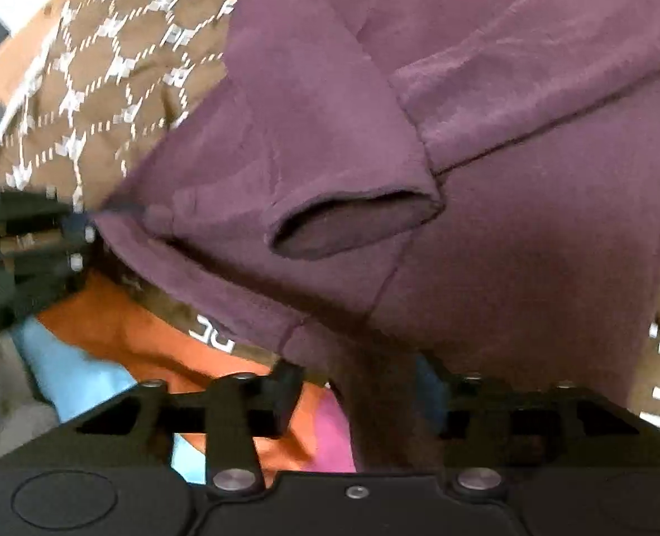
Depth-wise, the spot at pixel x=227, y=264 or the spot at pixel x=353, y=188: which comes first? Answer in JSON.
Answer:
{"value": "spot at pixel x=353, y=188"}
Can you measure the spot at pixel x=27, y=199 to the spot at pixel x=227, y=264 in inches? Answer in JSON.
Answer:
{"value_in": 5.6}
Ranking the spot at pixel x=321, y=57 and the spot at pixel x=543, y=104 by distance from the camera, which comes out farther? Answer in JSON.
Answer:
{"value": "spot at pixel x=321, y=57"}
